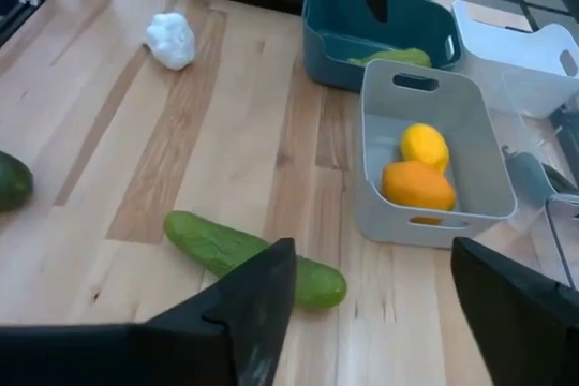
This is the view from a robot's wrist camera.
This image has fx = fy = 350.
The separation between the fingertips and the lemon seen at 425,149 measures 295 mm.
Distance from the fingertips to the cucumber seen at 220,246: 210 mm.
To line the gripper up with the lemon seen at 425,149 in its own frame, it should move 81 mm to the right and 34 mm down.
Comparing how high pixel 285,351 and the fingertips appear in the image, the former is lower.
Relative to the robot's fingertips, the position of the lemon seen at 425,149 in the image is higher.
